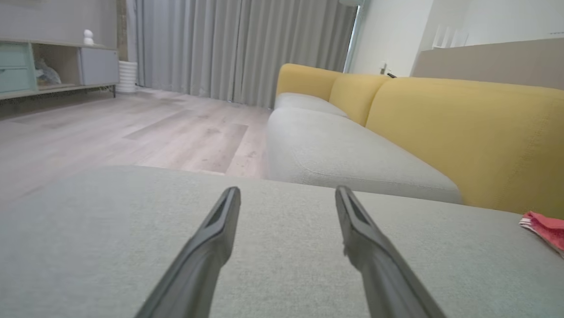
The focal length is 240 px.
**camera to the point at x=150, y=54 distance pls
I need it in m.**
3.4

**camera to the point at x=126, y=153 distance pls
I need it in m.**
1.3

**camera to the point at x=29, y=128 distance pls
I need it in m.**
1.4

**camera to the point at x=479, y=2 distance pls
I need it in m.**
1.5

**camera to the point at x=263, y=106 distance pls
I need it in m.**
3.7

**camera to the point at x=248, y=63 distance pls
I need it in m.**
3.5

